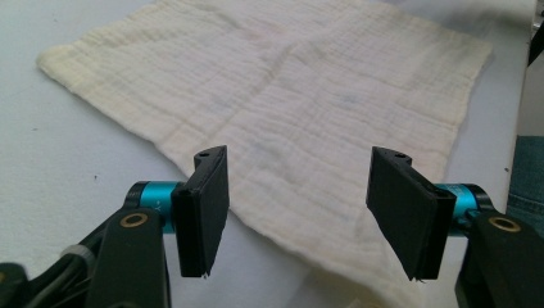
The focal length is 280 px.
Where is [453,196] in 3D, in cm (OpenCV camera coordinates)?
(4.5, 1.1, 6.8)

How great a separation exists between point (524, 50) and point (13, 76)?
0.451 m

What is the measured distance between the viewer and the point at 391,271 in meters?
0.137

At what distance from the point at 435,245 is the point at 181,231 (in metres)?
0.066

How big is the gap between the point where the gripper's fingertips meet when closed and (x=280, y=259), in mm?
50

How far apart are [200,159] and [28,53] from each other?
227 millimetres

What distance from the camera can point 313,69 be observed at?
23.3cm

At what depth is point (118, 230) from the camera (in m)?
0.063

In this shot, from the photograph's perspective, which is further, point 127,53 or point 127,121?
point 127,53

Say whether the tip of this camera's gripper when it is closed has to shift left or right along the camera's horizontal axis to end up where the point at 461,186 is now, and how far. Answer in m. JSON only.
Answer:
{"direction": "right", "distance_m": 0.045}

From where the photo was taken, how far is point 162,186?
3.18 inches

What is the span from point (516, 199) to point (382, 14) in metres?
0.233

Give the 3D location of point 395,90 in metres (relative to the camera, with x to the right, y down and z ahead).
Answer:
(0.100, -0.051, 0.224)

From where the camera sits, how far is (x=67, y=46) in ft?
0.747

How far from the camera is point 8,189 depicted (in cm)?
14.8

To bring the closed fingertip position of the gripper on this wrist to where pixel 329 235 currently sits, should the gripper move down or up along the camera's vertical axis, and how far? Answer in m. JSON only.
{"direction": "down", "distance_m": 0.035}

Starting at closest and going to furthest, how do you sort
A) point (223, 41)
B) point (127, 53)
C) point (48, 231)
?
point (48, 231)
point (127, 53)
point (223, 41)

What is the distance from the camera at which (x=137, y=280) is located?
5.0cm

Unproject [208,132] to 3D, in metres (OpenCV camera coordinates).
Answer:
(-0.042, -0.014, 0.182)

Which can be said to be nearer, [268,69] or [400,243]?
[400,243]

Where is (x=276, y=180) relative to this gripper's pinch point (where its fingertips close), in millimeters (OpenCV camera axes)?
(-7, 8, 50)

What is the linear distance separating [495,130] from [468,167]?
0.168ft

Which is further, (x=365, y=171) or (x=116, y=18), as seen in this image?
(x=116, y=18)

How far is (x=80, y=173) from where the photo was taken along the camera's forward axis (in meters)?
0.157

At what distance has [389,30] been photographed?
0.930 feet

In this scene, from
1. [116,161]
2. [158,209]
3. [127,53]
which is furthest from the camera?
[127,53]

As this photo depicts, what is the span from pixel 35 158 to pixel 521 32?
1.487 ft
